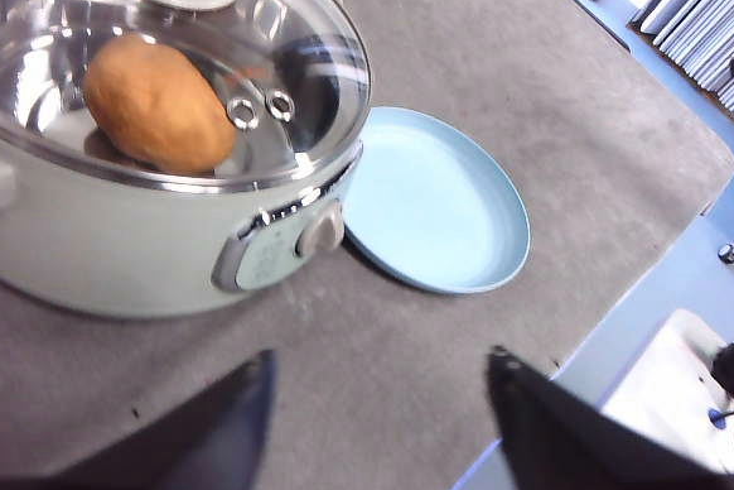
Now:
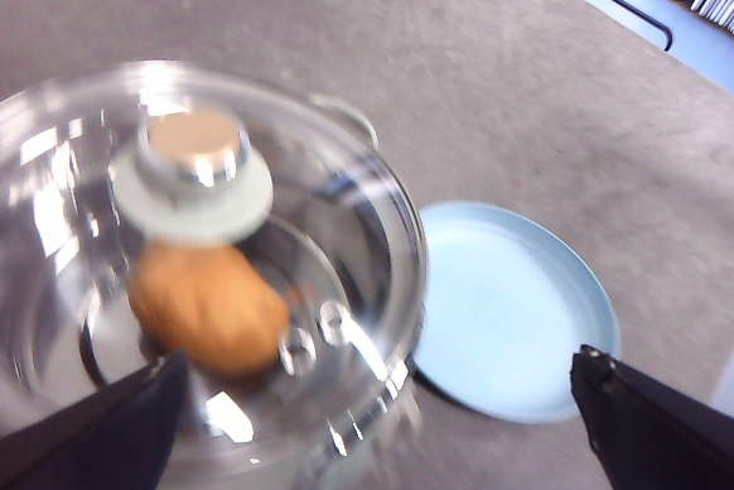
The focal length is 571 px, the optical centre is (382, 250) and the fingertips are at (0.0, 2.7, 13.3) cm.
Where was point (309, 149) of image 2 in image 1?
[288, 13]
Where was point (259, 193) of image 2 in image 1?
out of view
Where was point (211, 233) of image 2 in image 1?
[177, 2]
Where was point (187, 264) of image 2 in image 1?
[147, 58]
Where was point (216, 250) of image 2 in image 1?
[177, 54]
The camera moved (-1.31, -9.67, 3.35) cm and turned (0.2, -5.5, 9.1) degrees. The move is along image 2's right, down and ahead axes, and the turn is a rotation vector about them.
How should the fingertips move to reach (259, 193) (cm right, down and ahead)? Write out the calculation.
In image 1: out of view, so can't triangulate
Depth ≈ 26.9 cm
Right of the camera = (x - centre x) * depth / focal length = (259 - 382) * 26.9 / 571 = -5.8 cm
Down from the camera = (y - centre y) * depth / focal length = (193 - 250) * 26.9 / 571 = -2.7 cm
Offset = (right, down, depth) - fingertips = (-5.8, -2.7, 26.9) - (0.0, 2.7, 13.3) = (-5.8, -5.4, 13.6) cm
Would the fingertips close on that exact spot? no
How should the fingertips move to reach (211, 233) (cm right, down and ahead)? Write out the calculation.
In image 1: (177, 2)
Lens distortion: small
Corrected for the turn = (177, 2) rotated by (-0.2, 5.5, -9.1) degrees = (202, 42)
Disparity in y = 42 - 233 = -191 px
Pixels from centre = 42 - 250 = -208 px
Depth = (focal length * move down - pixels from centre * move ahead) / disparity = (571 * (-9.67) - (-208) * 3.35) / (-191) = (-5521.57 - (-696.8)) / (-191) = -4824.77 / (-191) = 25.3 cm
Right of the camera = (x - centre x) * depth / focal length = (211 - 382) * 25.3 / 571 = -7.6 cm
Down from the camera = (y - centre y) * depth / focal length = (233 - 250) * 25.3 / 571 = -0.8 cm
Offset = (right, down, depth) - fingertips = (-7.6, -0.8, 25.3) - (0.0, 2.7, 13.3) = (-7.6, -3.5, 12.0) cm
Would the fingertips close on that exact spot? no
